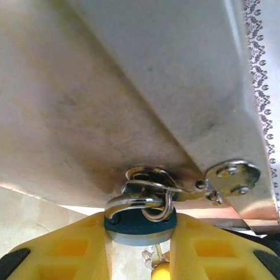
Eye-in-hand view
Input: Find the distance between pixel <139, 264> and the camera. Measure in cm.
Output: 20.6 centimeters.
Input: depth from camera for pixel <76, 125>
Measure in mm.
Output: 55 millimeters.
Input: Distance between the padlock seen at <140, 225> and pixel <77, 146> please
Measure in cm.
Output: 3.5 centimeters.
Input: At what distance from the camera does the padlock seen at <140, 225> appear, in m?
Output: 0.077 meters.
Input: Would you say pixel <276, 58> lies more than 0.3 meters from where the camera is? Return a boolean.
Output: True
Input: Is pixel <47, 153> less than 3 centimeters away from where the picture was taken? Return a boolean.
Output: False
